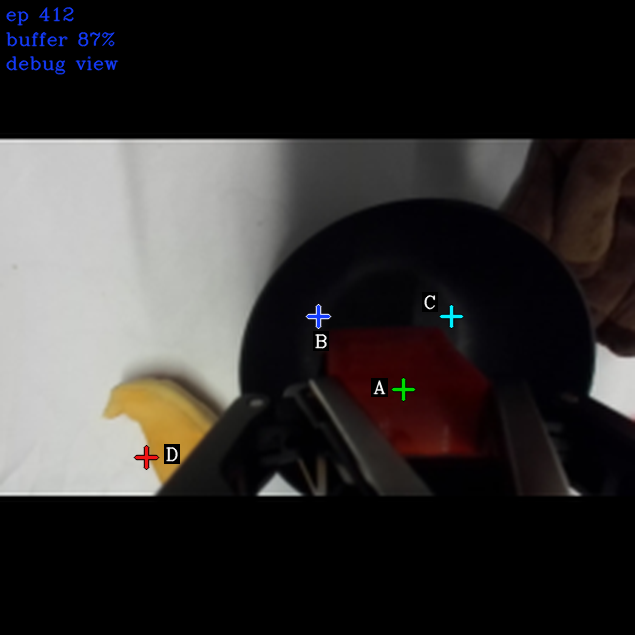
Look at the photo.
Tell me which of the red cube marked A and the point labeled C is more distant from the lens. The point labeled C.
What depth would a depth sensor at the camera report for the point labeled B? About 216 mm.
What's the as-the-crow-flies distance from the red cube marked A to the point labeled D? About 219 mm.
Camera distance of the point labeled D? About 250 mm.
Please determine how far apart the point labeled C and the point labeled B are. About 85 mm.
